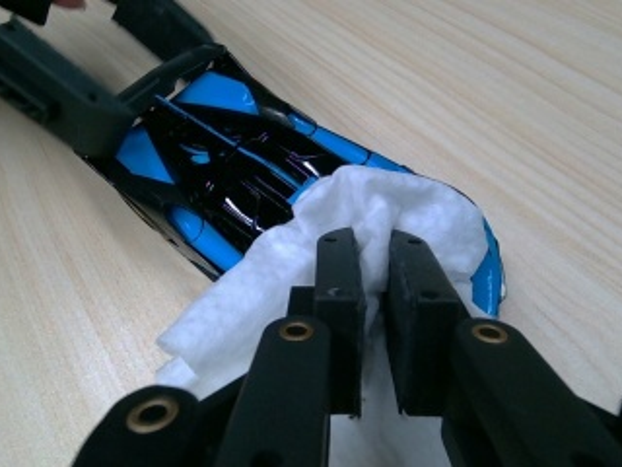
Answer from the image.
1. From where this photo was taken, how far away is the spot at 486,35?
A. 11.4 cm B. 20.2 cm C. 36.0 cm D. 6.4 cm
B
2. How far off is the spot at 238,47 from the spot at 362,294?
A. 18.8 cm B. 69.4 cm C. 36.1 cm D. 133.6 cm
A
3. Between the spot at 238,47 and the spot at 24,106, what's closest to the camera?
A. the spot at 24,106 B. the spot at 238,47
A
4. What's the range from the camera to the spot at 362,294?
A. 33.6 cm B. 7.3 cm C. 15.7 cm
B
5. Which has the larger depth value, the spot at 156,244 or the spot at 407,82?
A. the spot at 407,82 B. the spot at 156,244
A
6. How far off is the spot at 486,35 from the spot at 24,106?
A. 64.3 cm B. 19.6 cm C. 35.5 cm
B
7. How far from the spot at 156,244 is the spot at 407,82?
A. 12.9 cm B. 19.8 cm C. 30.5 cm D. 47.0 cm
A
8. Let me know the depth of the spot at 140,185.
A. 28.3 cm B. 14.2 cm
B
